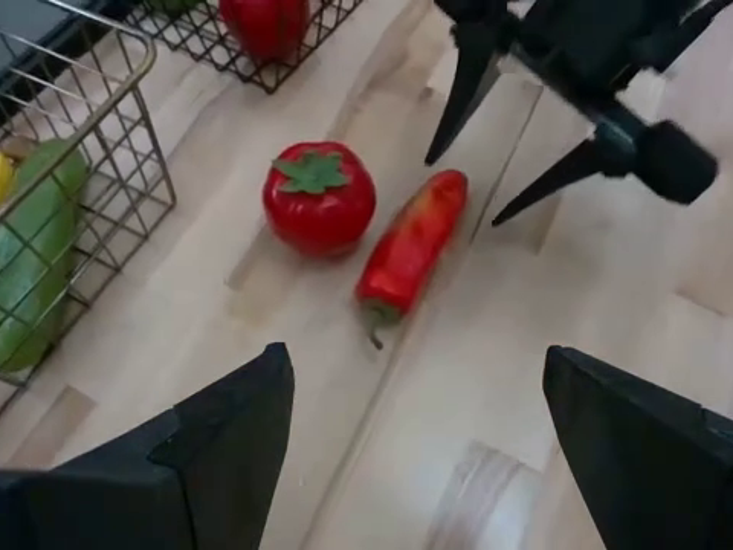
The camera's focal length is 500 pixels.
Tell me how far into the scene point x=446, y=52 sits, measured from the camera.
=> 41.8 centimeters
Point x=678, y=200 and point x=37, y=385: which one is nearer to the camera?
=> point x=678, y=200
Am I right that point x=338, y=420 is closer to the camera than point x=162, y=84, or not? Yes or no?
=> yes
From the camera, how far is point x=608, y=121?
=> 25.5 centimeters
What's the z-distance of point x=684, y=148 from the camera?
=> 23.8 centimeters
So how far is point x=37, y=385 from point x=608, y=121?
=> 35.0 centimeters
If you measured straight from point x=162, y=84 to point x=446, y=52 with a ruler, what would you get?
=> 23.5 centimeters
